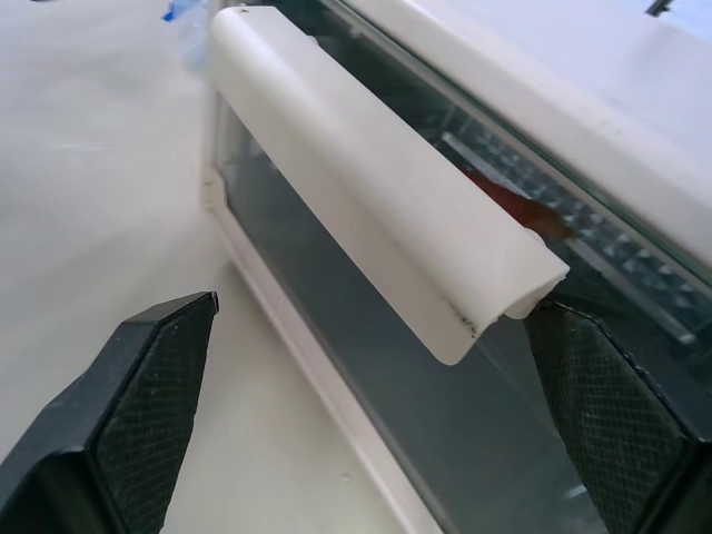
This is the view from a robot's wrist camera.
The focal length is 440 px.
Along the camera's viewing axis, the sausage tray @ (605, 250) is 9cm out.
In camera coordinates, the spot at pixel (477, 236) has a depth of 8cm.
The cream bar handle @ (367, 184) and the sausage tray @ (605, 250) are 5cm apart.
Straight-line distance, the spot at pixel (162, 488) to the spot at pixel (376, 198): 6cm.
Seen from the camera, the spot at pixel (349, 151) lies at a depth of 10cm.
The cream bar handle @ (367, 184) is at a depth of 9cm.
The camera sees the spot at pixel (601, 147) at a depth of 9cm.
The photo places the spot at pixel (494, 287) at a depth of 7cm.
